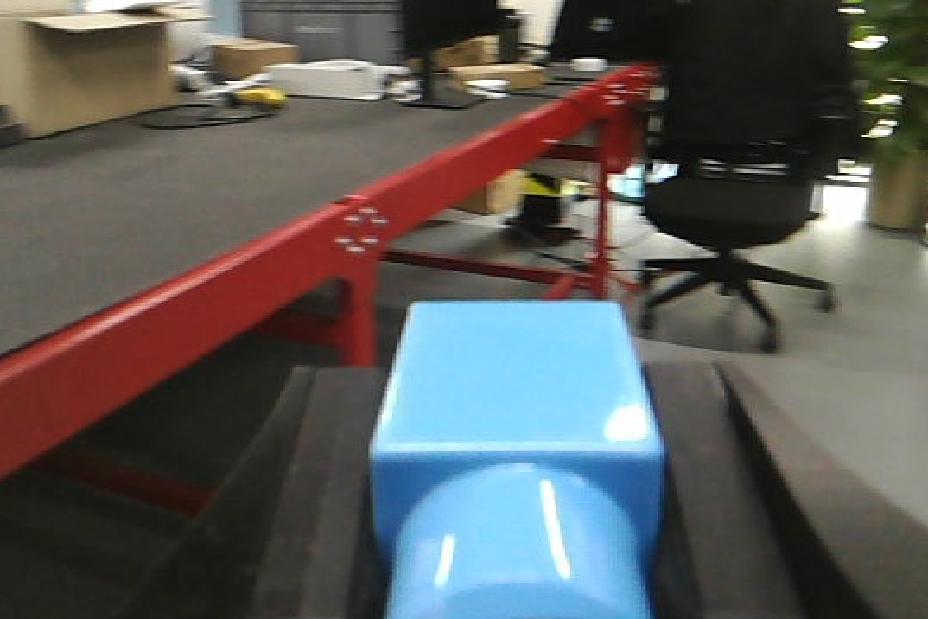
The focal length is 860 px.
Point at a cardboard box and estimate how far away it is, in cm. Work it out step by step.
Location: (246, 57)
Endpoints: (212, 63), (298, 50)
Size in pixels = sqrt((298 - 212)**2 + (63 - 50)**2) = 87 px
Real size ~ 25.0 cm
Depth = focal length * real size / size in pixels = 860 * 25.0 / 87 = 247.1 cm
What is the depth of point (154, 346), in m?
1.004
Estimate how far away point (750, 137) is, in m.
2.738
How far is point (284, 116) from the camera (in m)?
2.049
